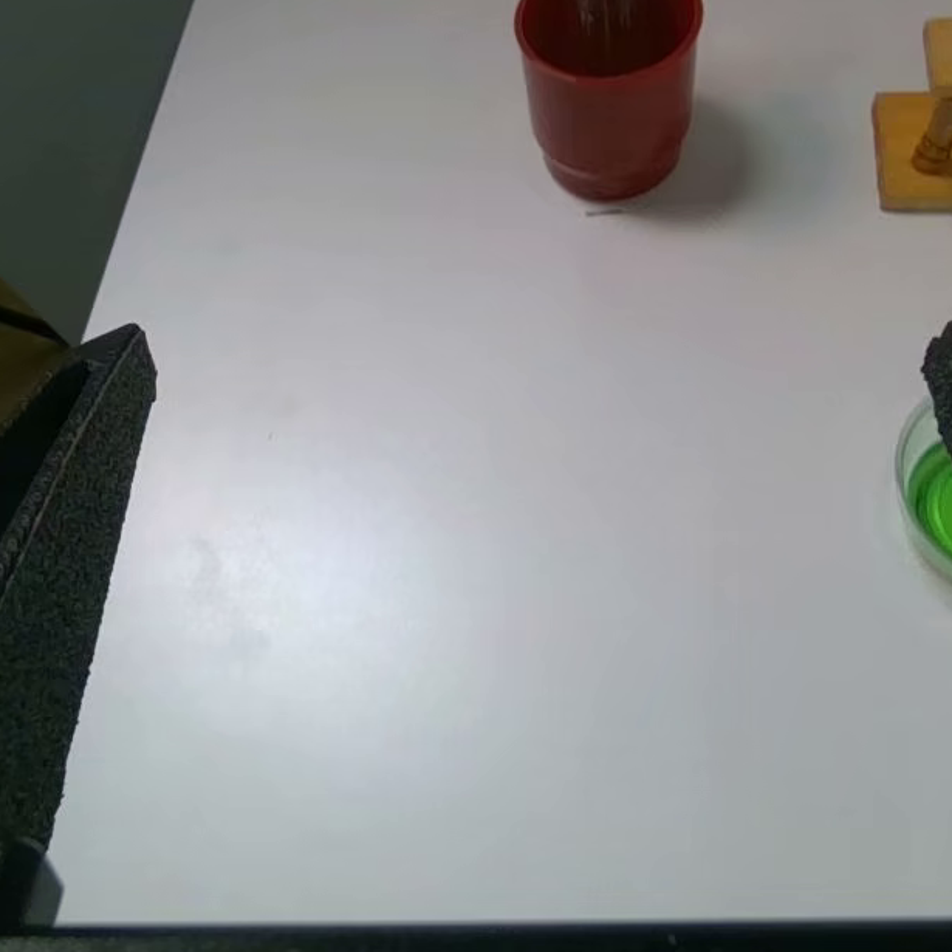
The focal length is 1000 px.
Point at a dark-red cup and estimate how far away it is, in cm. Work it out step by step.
Location: (610, 82)
Endpoints: (525, 77), (692, 77)
Size in the image = 692 - 525 = 167 px
Physical size ≈ 7.2 cm
Distance from the camera = focal length * physical size / size in the image = 1000 * 7.2 / 167 = 43.1 cm
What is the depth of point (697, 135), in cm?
51.5
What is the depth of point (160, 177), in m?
0.56
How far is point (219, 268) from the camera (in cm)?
52.1
